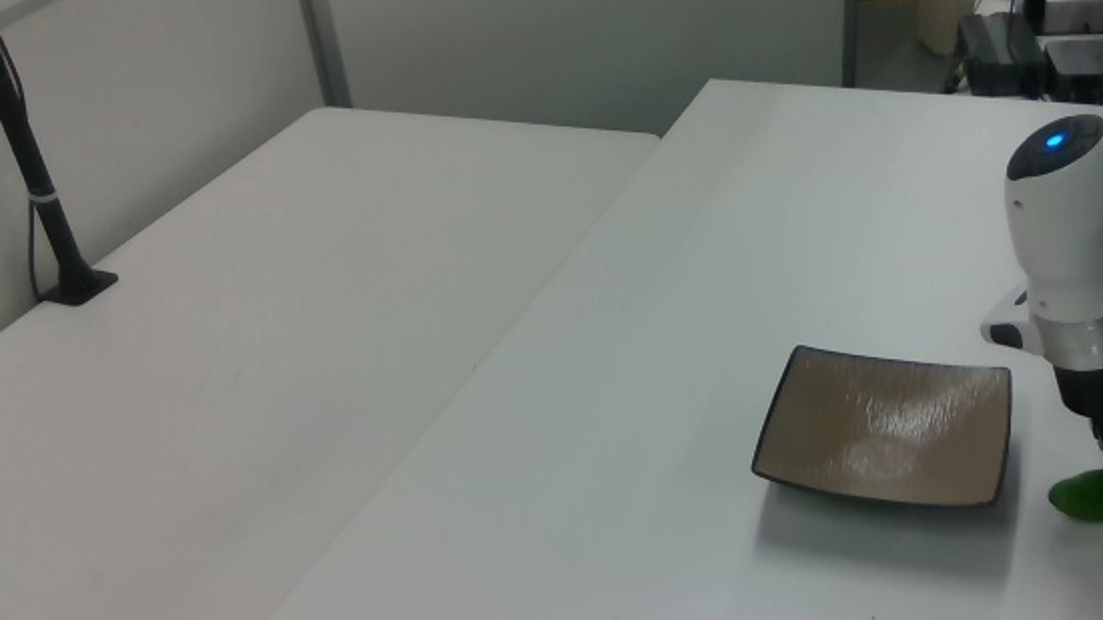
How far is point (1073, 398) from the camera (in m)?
0.97
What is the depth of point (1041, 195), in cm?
85.9
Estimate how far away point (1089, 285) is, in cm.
89.2
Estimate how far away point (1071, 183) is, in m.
0.85
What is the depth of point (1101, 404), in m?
0.96
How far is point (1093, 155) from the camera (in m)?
0.84
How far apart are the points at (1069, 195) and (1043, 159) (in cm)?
3.2
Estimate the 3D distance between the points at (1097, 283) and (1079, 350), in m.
0.06
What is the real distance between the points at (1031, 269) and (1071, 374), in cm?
10.5
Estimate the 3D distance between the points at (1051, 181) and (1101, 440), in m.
0.25
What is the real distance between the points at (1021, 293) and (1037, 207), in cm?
14.2
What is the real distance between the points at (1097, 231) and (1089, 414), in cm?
17.2
